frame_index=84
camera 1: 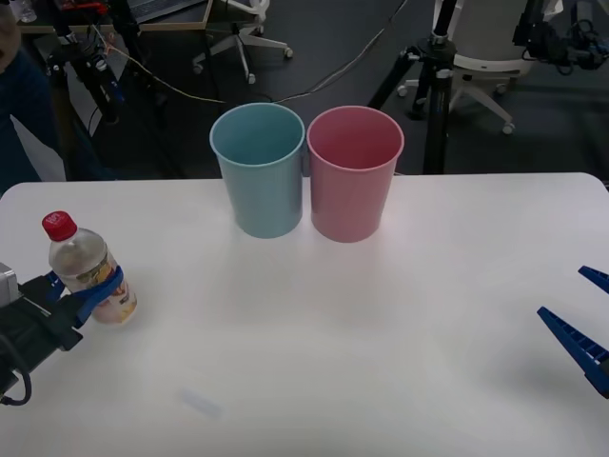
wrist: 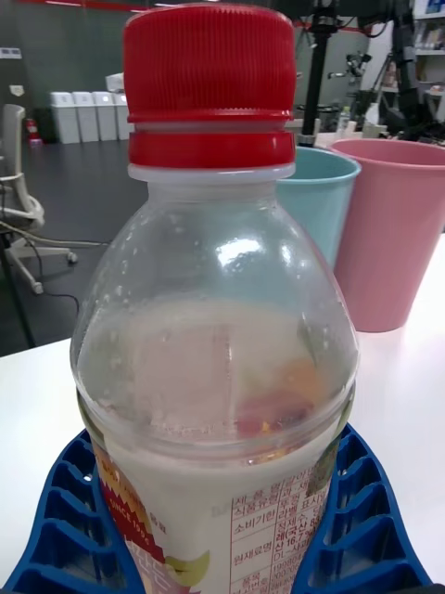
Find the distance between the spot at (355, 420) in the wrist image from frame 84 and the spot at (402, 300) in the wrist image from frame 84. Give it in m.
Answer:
0.19 m.
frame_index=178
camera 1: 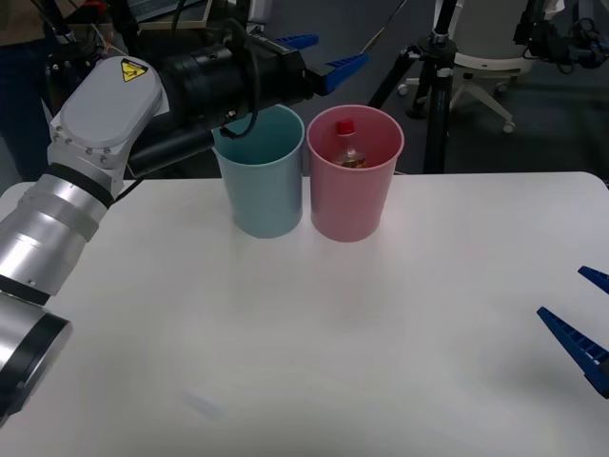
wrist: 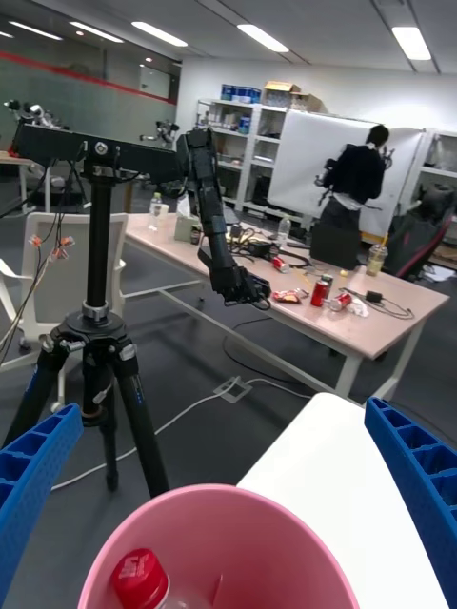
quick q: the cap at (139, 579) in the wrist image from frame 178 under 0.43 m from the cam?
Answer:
Yes.
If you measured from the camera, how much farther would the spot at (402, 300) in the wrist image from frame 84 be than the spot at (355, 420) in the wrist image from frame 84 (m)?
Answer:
0.11 m.
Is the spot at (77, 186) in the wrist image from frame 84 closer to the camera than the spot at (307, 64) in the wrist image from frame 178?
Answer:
Yes.
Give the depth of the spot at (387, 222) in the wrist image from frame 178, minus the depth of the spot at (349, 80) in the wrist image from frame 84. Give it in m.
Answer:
-1.45 m.
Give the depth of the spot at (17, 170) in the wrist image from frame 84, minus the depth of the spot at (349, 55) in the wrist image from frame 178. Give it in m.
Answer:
-3.80 m.
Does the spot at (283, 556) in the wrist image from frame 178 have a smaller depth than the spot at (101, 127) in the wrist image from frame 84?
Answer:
Yes.
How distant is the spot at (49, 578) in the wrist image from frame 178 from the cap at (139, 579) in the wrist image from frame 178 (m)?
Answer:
1.19 m.
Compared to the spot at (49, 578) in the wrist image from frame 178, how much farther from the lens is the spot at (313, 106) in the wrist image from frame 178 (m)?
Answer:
5.33 m.
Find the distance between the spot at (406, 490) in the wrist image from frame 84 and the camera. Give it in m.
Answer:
0.30 m.
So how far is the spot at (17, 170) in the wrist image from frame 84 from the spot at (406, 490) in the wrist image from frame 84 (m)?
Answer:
2.11 m.
